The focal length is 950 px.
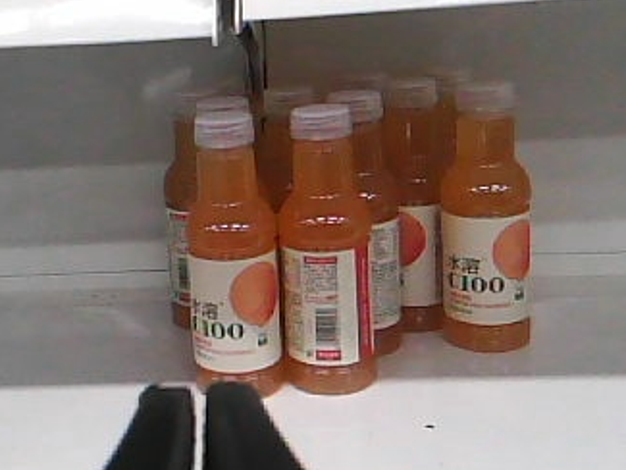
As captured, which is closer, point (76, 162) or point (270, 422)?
point (270, 422)

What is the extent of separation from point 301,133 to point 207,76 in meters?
0.23

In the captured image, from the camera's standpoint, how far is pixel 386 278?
0.69 m

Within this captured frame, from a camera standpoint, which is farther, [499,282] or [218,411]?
[499,282]

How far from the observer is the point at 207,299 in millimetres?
640

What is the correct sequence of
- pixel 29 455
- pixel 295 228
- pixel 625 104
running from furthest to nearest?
pixel 625 104 → pixel 295 228 → pixel 29 455

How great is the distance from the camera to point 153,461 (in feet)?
0.31

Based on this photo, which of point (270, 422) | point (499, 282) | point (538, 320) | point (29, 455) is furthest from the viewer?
point (538, 320)

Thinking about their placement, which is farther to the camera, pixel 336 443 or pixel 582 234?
pixel 582 234

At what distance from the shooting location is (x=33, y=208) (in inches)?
33.72

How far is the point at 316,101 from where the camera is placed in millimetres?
795

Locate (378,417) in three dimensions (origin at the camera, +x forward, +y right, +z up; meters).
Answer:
(0.631, 0.041, -0.118)

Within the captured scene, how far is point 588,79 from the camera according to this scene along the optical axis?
0.83 m

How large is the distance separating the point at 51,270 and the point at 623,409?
1.640 feet

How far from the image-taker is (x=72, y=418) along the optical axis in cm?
63.7

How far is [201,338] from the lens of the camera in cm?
65.3

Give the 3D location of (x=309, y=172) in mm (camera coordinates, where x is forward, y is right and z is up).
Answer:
(634, -3, 41)

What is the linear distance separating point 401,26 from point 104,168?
28.8 centimetres

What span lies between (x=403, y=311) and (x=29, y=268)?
35.4 centimetres

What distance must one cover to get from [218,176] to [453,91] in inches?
8.23

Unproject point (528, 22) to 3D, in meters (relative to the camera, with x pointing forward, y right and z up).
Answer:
(0.821, 0.177, 0.177)

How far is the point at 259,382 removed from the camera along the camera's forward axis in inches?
25.81

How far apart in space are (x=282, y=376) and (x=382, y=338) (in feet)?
0.28
